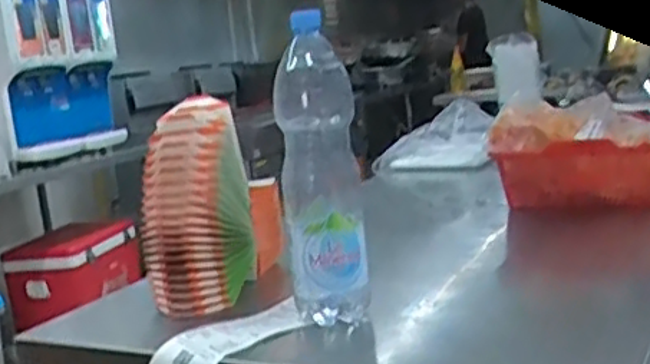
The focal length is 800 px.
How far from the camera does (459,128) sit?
242.3cm

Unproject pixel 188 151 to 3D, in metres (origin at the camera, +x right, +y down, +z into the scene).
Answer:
(-0.173, -0.039, 1.018)

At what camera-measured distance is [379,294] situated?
38.53 inches

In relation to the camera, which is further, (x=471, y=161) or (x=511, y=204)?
(x=471, y=161)

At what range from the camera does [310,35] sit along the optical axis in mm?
914

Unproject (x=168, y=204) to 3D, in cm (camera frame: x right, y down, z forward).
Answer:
(-19.7, 2.8, 101.0)

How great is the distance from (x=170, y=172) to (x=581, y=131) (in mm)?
826

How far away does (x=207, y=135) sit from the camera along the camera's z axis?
1035mm

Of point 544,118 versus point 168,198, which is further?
point 544,118

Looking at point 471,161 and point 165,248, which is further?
point 471,161

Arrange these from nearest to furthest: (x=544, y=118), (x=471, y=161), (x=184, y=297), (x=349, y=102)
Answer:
(x=349, y=102) < (x=184, y=297) < (x=544, y=118) < (x=471, y=161)

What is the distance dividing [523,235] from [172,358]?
1.019 m

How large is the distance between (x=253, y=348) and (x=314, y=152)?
231mm

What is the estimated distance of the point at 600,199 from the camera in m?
1.407

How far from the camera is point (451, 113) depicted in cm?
247.0

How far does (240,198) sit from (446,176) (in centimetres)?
106.7

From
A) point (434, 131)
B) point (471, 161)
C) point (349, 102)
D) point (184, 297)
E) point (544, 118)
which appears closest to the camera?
point (349, 102)

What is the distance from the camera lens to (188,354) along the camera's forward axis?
33.62 inches

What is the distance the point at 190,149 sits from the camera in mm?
1020

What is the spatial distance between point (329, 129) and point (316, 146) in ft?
0.081

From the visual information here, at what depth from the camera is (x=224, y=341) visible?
34.41 inches

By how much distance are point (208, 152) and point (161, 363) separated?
0.940 feet

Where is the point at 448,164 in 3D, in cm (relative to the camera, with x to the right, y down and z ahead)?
(32.1, -4.7, 209.3)
